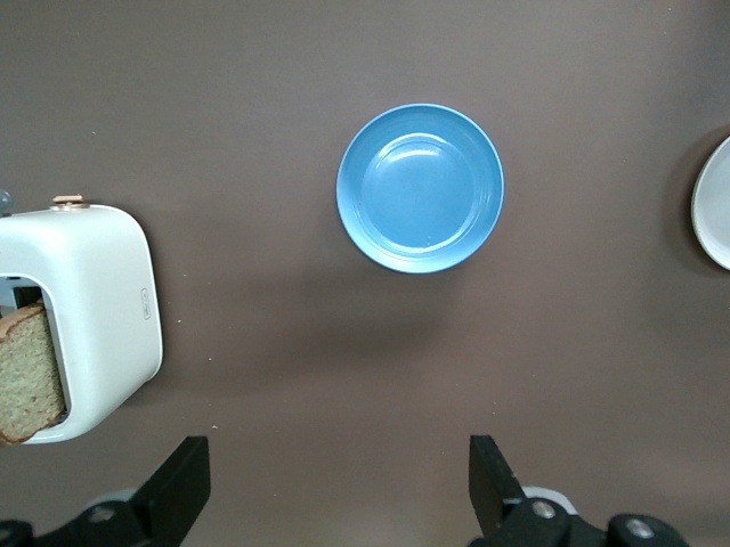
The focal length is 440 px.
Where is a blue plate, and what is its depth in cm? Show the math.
Location: (422, 177)
Edges: (420, 104), (420, 272)
Size in pixels = 272 - 104 = 168 px
Real size ≈ 19.7 cm
Distance from the camera = focal length * real size / size in pixels = 440 * 19.7 / 168 = 51.6 cm
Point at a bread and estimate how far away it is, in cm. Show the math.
Location: (31, 392)
Edges: (32, 304), (32, 434)
Size in pixels = 434 - 304 = 130 px
Real size ≈ 11.7 cm
Distance from the camera = focal length * real size / size in pixels = 440 * 11.7 / 130 = 39.6 cm
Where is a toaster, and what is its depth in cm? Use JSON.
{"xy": [76, 255], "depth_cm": 41.3}
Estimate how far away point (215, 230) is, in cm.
55.2
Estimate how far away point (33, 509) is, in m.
0.633
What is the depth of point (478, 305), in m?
0.582
